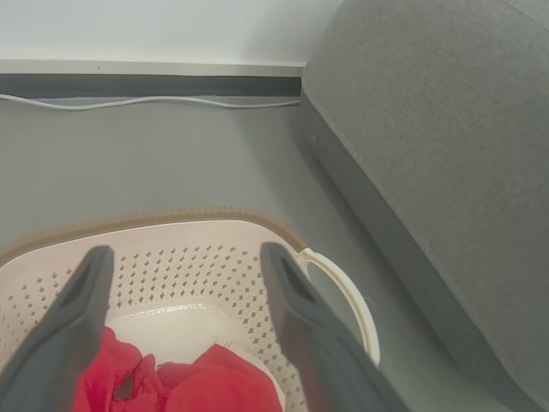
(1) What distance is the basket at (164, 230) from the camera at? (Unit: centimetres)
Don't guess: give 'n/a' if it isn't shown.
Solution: 32.3 centimeters.
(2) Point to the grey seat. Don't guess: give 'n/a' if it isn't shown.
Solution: (504, 188)
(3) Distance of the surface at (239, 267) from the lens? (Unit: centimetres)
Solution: 40.0 centimeters.
